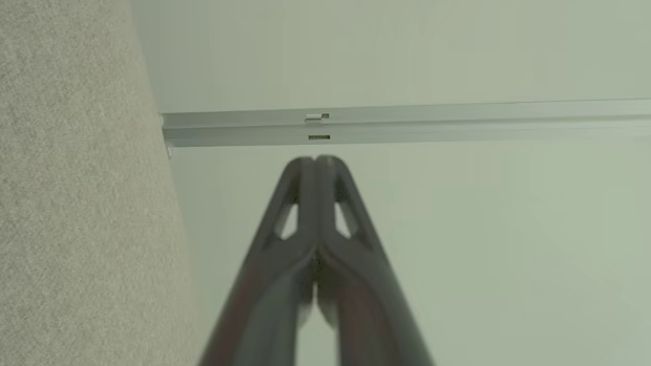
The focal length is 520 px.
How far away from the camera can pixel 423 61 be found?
657 millimetres

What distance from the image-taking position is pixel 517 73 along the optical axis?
2.188ft

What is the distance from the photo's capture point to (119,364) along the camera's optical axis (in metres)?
0.31

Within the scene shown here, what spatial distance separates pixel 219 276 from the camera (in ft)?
3.02

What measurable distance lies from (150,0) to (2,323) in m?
0.51

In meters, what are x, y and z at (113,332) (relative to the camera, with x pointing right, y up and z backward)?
(-0.125, -0.089, -0.304)

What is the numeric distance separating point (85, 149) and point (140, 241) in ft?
0.32

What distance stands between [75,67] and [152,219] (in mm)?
145

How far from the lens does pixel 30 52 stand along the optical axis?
22.1 cm

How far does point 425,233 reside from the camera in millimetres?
842

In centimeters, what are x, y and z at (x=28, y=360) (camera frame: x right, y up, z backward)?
(-12.9, -7.8, -22.1)

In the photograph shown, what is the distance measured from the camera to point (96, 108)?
284 mm

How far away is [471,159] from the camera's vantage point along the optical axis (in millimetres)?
755

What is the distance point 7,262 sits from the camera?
0.678ft

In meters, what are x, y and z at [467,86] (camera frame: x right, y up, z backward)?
(0.187, 0.127, -0.676)

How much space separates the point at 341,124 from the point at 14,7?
53.6cm

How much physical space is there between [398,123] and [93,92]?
494 millimetres
